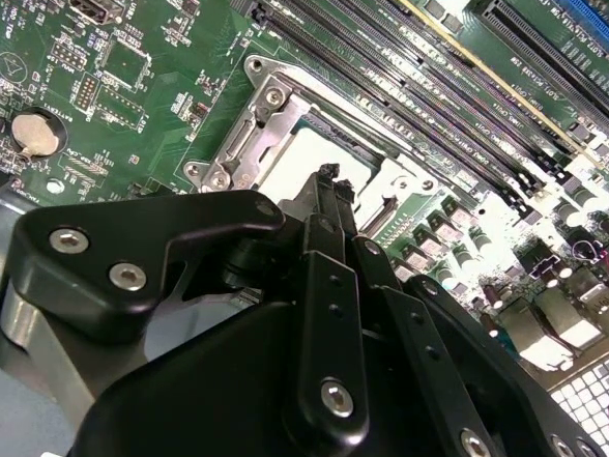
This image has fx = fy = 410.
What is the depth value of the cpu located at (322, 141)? The range from the camera to the cpu located at (322, 141) is 17.5 cm.
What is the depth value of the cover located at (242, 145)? The range from the camera to the cover located at (242, 145) is 17.7 cm.
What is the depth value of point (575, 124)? The range from the camera to point (575, 124) is 17.6 cm.
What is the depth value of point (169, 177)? The range from the camera to point (169, 177) is 19.2 cm.
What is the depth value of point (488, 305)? The range from the camera to point (488, 305) is 23.2 cm.
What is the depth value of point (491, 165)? The range from the camera to point (491, 165) is 18.6 cm.
